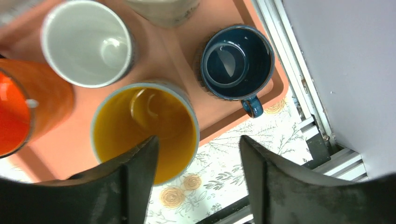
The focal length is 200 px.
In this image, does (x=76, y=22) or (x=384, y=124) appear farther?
(x=384, y=124)

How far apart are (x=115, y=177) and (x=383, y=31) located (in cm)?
28.9

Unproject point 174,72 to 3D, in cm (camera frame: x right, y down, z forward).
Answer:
(-3.2, -5.3, 26.0)

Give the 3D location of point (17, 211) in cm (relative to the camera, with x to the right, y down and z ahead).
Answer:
(-3.6, 1.9, 3.9)

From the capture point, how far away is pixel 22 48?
0.235m

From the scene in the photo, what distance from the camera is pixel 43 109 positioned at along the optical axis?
0.186 meters

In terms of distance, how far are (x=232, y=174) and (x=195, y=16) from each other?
0.235 metres

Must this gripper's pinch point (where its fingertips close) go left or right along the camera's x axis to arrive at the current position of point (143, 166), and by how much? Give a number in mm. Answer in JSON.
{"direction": "left", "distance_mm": 30}

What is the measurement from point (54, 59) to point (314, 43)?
1.090 ft

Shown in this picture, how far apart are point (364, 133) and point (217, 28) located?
0.275 metres

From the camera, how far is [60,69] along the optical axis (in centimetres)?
16.6

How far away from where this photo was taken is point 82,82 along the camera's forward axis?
0.170 metres

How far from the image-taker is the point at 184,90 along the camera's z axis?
0.266m

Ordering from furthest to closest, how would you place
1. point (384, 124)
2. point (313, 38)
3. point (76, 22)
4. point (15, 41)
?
point (313, 38)
point (384, 124)
point (15, 41)
point (76, 22)

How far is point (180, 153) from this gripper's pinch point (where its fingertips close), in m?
0.047

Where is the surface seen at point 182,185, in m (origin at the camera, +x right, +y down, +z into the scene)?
(-0.028, 0.113, 0.317)

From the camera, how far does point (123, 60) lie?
0.247 m

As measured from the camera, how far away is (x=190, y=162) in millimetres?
162

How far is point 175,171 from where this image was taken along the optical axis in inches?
6.64

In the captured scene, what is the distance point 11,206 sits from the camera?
3.8 centimetres

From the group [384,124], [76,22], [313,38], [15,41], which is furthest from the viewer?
[313,38]

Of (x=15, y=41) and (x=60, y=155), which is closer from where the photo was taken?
(x=15, y=41)

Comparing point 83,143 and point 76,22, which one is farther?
point 83,143

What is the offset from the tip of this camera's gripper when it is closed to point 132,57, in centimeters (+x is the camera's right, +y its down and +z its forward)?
(-5.7, -6.7, 2.3)

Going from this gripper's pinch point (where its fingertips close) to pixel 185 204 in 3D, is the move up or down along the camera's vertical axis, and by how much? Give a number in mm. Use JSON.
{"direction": "down", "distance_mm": 127}

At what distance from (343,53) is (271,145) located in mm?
162
